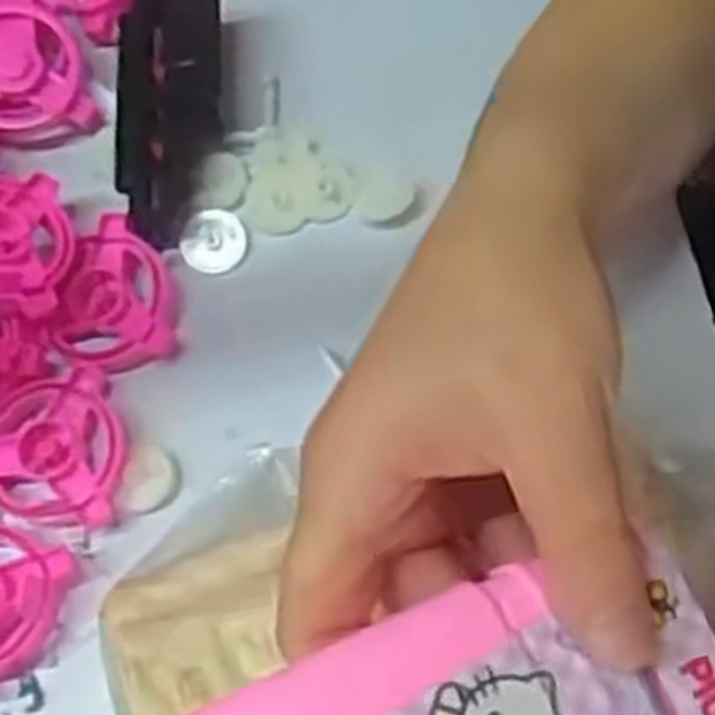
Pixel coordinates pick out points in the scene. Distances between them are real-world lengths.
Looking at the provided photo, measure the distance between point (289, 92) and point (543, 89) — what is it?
16.1 cm

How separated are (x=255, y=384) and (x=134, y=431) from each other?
0.044 m

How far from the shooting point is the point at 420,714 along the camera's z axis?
252 mm

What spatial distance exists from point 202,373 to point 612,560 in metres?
0.207

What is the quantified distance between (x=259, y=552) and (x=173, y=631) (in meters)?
0.036

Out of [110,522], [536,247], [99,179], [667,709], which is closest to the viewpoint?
[667,709]

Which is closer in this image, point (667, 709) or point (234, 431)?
point (667, 709)

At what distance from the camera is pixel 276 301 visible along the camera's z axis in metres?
0.437

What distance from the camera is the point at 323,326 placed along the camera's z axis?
0.430m

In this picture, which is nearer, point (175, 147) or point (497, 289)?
point (497, 289)

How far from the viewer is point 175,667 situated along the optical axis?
0.369 metres

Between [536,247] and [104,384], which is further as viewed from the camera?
[104,384]

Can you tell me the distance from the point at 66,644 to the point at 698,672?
0.715 feet

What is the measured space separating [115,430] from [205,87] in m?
0.125

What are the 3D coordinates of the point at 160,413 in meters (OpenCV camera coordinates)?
(-0.068, 0.020, 0.424)

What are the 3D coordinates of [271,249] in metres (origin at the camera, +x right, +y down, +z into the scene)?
(-0.031, -0.039, 0.441)

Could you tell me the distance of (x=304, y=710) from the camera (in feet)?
0.832

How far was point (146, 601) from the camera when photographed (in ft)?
1.203

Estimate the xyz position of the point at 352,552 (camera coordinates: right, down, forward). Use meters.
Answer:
(-0.001, 0.044, 0.272)

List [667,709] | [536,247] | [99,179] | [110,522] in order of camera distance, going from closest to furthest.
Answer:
1. [667,709]
2. [536,247]
3. [110,522]
4. [99,179]

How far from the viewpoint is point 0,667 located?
15.23 inches

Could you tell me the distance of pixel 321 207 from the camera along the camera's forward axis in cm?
44.1

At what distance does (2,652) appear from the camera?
386 millimetres
